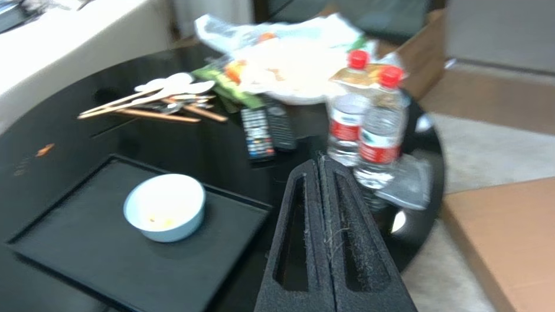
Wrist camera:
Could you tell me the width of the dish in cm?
13 cm

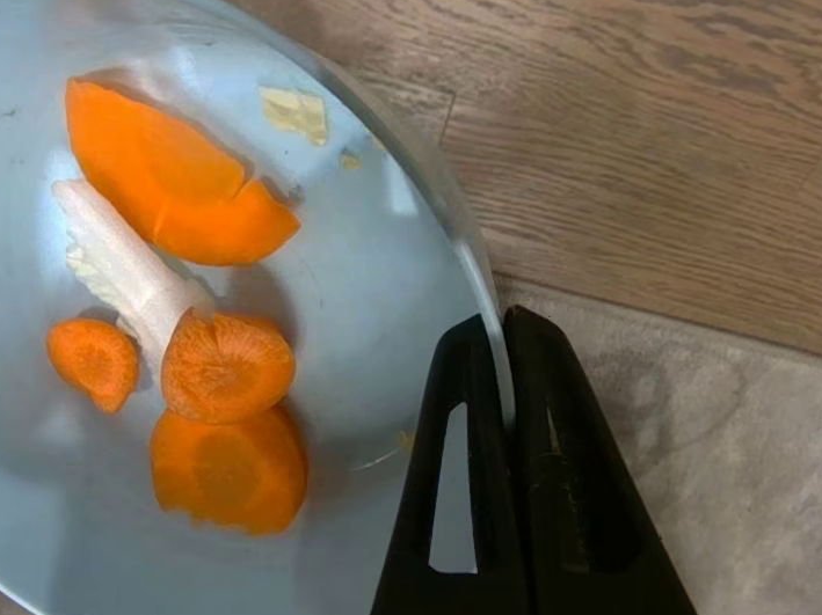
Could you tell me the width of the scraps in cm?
2 cm

